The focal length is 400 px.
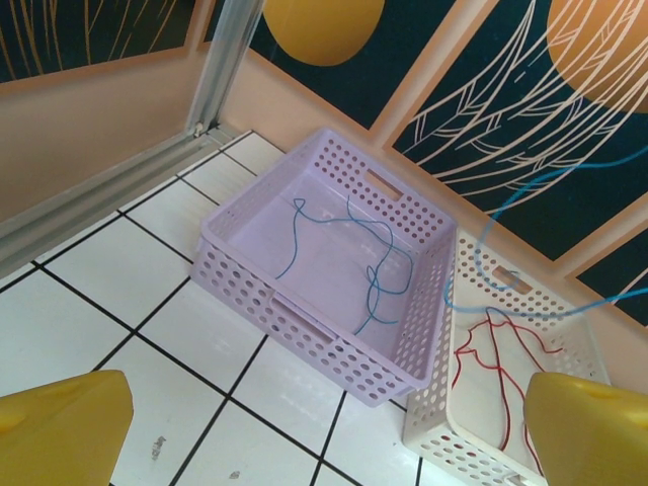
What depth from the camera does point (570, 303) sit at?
0.626 metres

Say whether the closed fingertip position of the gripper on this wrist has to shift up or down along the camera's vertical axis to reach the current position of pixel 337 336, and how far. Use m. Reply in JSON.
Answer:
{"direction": "down", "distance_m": 0.048}

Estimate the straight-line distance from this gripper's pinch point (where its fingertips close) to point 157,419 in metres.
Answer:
0.273

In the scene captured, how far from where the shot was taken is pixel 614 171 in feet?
1.714

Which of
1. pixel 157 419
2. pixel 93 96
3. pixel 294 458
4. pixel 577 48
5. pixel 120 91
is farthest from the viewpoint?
pixel 577 48

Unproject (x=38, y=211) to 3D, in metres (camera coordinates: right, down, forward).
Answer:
(-0.276, -0.033, 0.386)

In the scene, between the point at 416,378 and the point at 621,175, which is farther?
the point at 621,175

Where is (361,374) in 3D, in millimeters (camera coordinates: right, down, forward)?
(38, 123, 382)

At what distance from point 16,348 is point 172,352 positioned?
0.113 m

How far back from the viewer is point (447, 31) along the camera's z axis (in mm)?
500

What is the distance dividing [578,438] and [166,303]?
362 millimetres

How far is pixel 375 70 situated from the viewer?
0.552 metres

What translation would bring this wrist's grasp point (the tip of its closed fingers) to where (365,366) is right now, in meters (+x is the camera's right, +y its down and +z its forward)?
(0.039, 0.078, 0.279)

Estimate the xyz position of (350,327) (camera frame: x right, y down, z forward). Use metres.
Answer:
(0.034, 0.097, 0.471)

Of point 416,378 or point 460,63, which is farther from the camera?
point 460,63

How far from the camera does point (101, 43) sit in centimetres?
37.9

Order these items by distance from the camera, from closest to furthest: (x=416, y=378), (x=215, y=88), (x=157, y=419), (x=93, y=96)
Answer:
(x=157, y=419) → (x=416, y=378) → (x=93, y=96) → (x=215, y=88)

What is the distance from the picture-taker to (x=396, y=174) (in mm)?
621

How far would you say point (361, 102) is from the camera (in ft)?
1.906

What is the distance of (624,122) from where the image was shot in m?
0.490

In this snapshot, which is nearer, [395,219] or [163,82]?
[163,82]

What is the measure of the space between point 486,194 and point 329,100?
27.2 cm

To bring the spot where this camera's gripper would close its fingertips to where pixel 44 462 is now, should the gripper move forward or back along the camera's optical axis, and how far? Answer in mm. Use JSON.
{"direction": "back", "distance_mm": 26}

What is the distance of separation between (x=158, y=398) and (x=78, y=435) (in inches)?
10.75

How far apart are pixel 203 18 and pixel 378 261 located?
397mm

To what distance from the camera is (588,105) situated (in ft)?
1.618

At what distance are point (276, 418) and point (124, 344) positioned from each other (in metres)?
0.147
